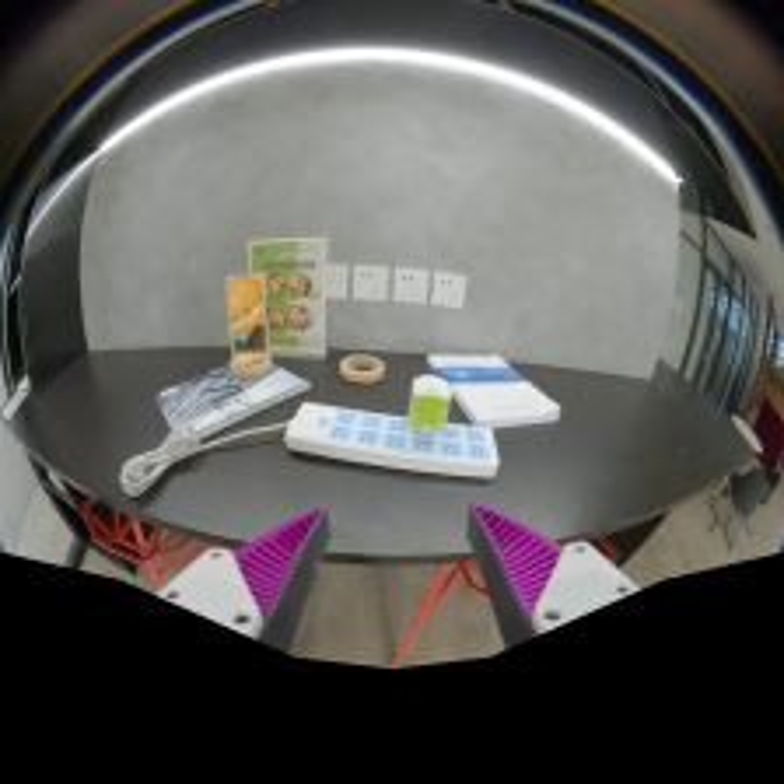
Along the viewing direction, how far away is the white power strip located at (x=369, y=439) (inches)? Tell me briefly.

Measured from the camera, the white power strip located at (x=369, y=439) is 18 inches away.

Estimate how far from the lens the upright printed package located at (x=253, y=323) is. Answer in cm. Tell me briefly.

The depth of the upright printed package located at (x=253, y=323) is 61 centimetres.

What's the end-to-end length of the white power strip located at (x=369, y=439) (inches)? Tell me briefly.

The actual length of the white power strip located at (x=369, y=439) is close to 13 inches.

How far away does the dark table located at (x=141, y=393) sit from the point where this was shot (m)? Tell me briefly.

Looking through the camera, the dark table located at (x=141, y=393) is about 0.55 metres away.

